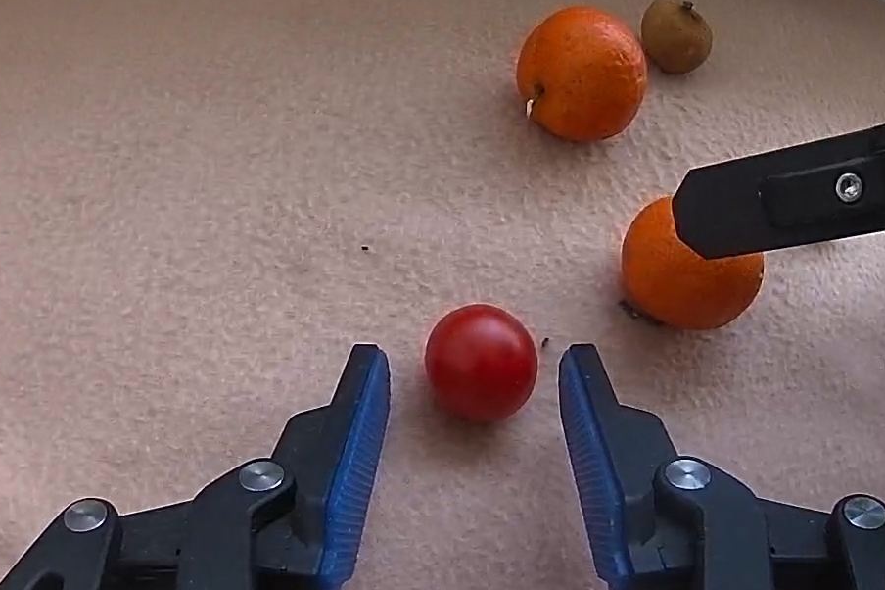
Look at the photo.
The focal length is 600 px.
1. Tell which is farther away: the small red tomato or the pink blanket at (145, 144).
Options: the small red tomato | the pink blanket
the pink blanket
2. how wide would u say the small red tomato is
24 mm
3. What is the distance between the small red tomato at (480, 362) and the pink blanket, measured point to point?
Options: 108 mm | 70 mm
108 mm
